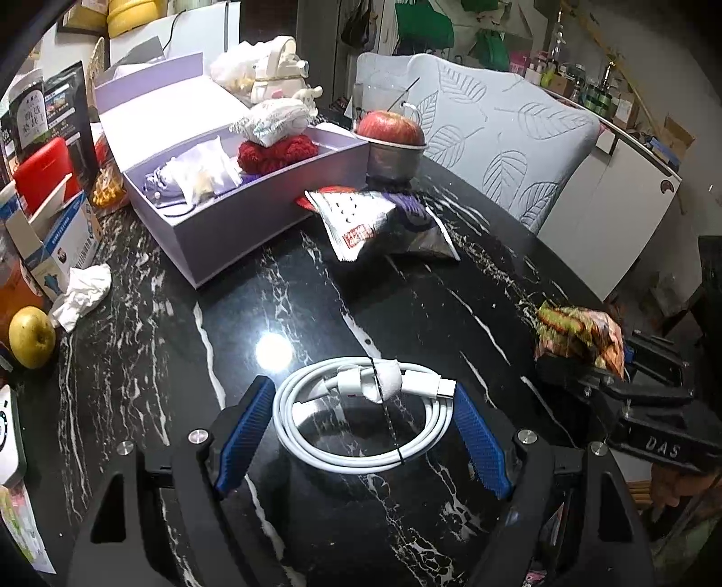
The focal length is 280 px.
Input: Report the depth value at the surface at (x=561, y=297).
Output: 0.220 m.
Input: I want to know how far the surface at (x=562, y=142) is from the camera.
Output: 0.301 m.
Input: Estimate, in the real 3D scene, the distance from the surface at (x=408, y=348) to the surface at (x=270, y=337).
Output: 0.088 m.
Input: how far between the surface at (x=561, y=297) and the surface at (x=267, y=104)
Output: 0.383 m.
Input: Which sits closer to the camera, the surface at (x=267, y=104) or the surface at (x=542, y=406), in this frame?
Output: The surface at (x=542, y=406).
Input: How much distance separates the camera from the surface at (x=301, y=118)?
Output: 0.271 m.
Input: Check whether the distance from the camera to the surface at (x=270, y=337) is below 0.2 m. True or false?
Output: True.
